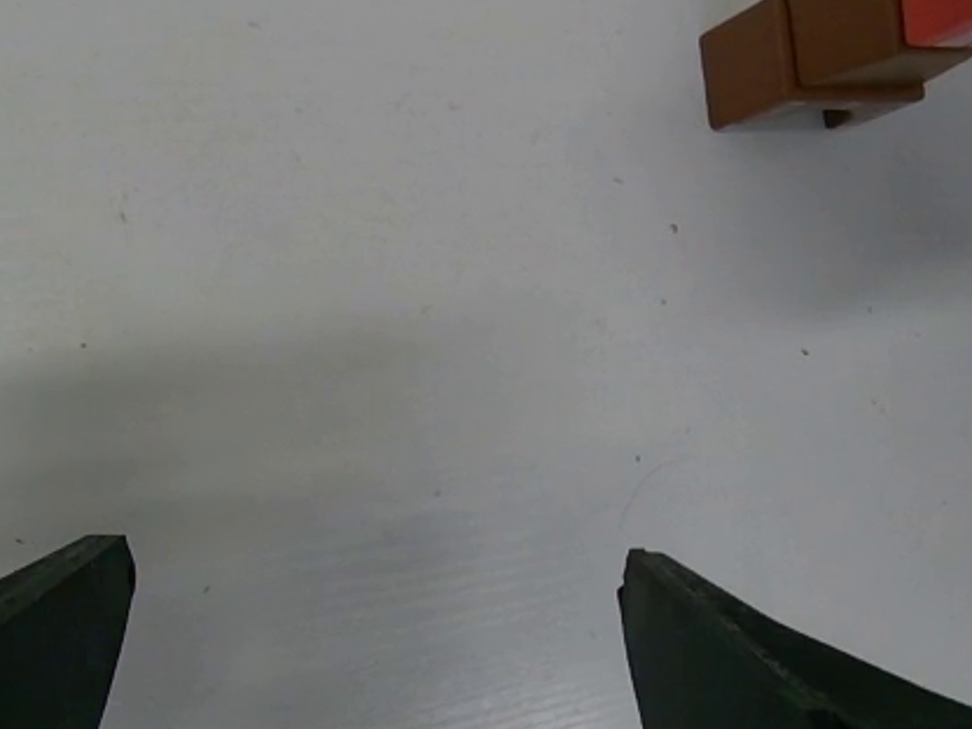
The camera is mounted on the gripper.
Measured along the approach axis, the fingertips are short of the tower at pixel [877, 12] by 16.0 centimeters.
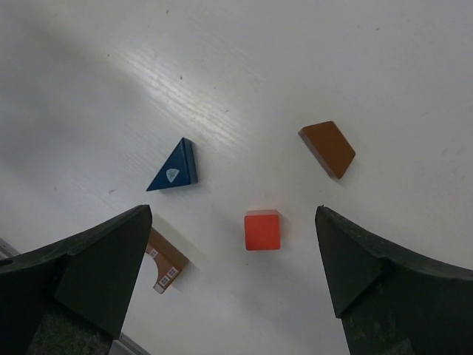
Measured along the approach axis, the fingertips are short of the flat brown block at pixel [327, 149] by 8.9 centimeters.
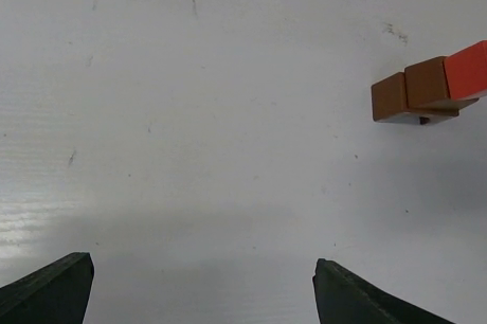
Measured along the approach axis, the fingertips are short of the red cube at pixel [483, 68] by 15.7 centimeters.
